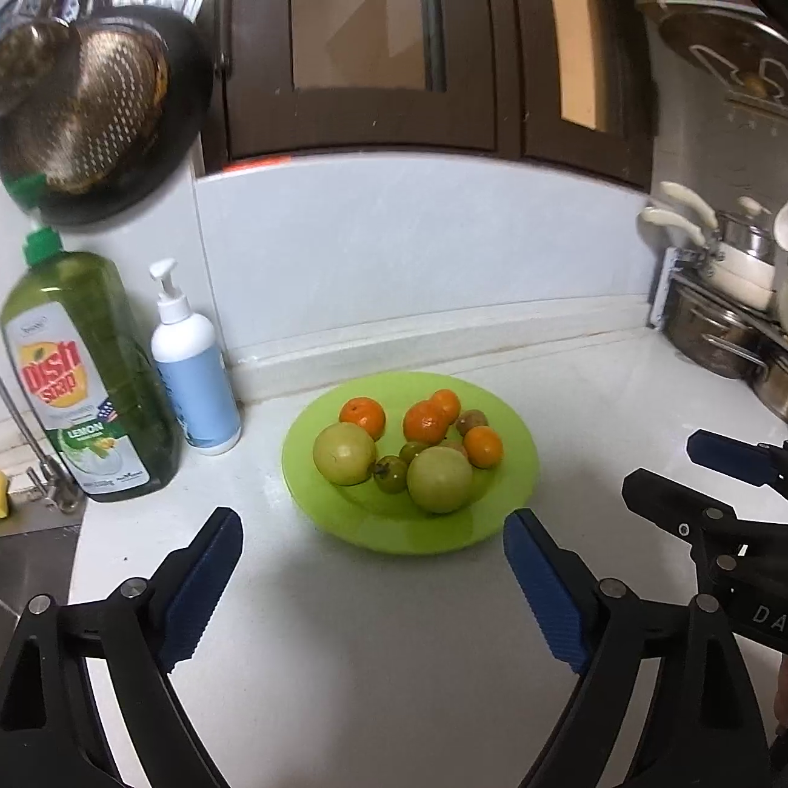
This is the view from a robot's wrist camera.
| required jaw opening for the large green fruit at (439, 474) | 4.7 cm |
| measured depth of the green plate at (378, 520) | 26.3 cm |
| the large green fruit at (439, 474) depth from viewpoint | 25.5 cm |
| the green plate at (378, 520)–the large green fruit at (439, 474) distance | 5.6 cm |
